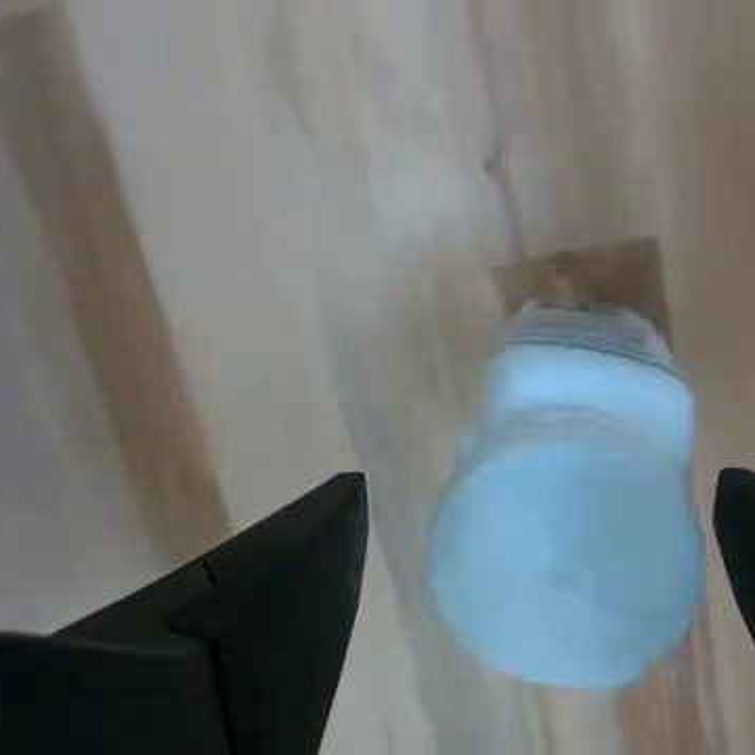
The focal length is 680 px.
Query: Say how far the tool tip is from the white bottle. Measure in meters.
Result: 0.018
